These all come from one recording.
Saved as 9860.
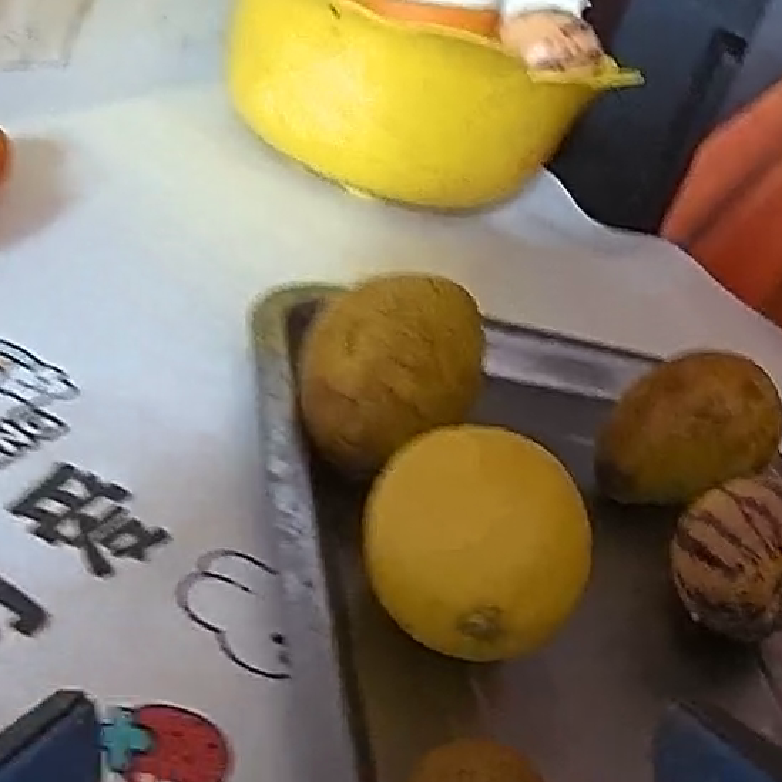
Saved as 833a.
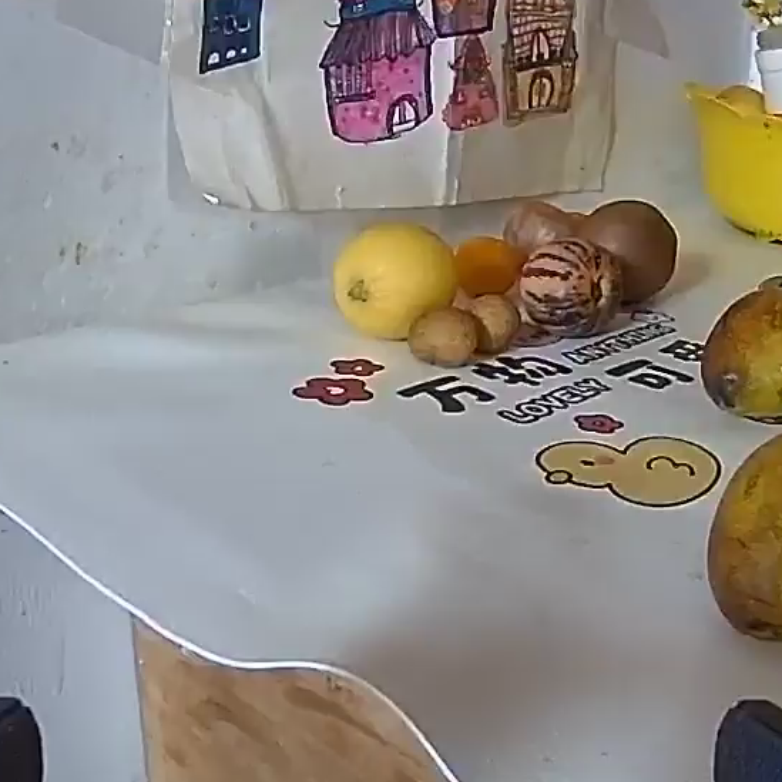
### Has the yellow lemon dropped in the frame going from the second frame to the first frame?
yes

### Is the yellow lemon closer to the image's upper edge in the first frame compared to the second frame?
no

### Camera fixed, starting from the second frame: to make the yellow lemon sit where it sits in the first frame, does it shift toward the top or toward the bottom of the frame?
toward the bottom

